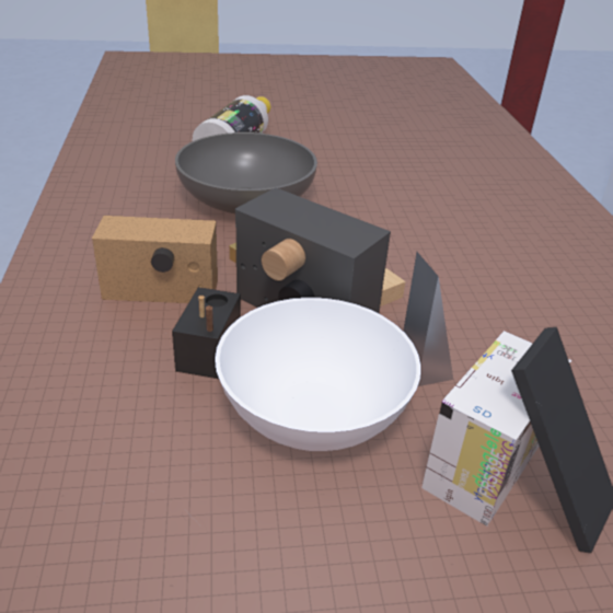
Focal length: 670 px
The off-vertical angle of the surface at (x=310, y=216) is 90 deg.
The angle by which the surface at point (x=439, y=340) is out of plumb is 0 deg.
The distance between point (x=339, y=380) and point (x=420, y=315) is 9.3 centimeters.
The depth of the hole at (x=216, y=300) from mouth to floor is 0.6 centimeters.
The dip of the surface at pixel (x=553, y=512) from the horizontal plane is 0 deg.
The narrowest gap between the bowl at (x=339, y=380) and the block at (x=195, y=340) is 1.3 centimeters.
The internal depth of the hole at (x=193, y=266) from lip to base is 0.3 centimeters.
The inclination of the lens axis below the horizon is 36 deg.
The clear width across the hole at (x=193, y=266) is 1.2 centimeters.
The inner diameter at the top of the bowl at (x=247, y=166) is 17.2 centimeters.
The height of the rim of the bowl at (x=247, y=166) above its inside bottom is 5.7 centimeters.
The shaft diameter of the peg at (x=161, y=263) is 2.1 centimeters.
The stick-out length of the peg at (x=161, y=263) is 1.1 centimeters.
